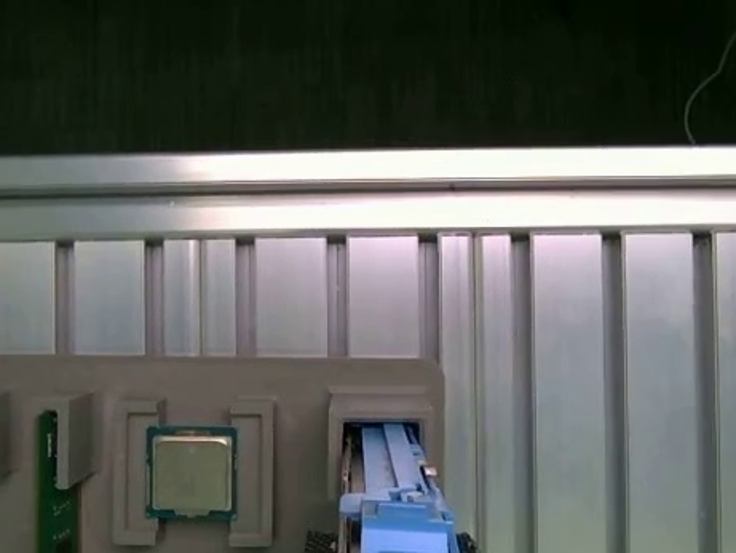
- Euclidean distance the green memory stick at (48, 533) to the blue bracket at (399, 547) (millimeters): 186
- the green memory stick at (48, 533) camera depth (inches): 9.6
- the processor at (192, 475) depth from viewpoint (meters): 0.252
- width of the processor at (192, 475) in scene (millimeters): 35
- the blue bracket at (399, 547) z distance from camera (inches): 4.6
